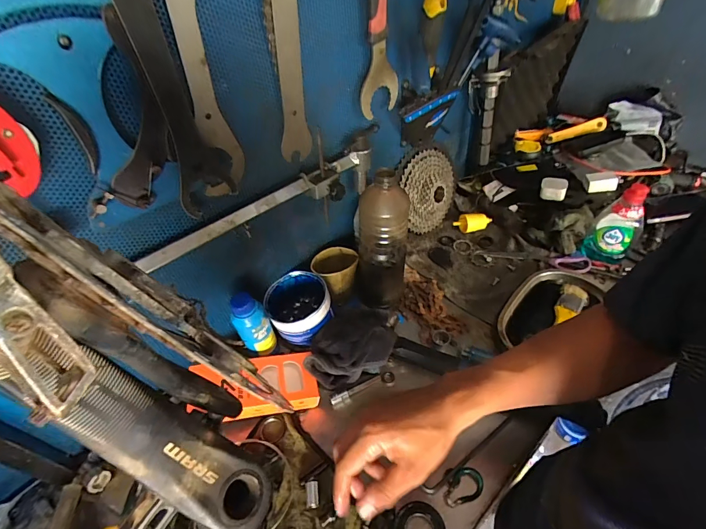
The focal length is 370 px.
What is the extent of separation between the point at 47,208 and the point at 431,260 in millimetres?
598

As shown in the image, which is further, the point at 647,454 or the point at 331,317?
the point at 331,317

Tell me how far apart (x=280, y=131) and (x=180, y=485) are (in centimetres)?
40.1

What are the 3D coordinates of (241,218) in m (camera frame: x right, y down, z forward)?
(-0.143, -0.059, 0.475)

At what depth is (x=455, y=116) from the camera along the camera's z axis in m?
0.717

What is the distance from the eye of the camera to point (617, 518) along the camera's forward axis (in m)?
0.274

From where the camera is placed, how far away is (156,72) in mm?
331

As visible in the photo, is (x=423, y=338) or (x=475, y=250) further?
(x=475, y=250)

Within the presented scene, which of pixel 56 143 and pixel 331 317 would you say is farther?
pixel 331 317

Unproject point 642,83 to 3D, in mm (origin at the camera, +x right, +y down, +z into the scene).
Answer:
(639, -400, 818)

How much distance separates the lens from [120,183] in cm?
36.6

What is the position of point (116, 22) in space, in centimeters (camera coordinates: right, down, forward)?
(-19.3, -19.7, 30.3)

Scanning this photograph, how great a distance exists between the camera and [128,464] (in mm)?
209

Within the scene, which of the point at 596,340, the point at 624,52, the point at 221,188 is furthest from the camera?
the point at 624,52

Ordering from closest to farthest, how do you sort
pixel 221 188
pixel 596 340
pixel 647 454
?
pixel 647 454 → pixel 596 340 → pixel 221 188

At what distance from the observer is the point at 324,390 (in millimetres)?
577

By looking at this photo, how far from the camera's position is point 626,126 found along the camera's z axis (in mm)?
872

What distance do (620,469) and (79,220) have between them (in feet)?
1.725

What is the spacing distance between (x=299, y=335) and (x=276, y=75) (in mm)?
361

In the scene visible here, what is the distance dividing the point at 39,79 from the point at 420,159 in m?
0.563

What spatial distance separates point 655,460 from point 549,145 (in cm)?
79.8

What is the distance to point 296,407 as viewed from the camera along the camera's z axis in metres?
0.539

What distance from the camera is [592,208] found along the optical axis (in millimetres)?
693
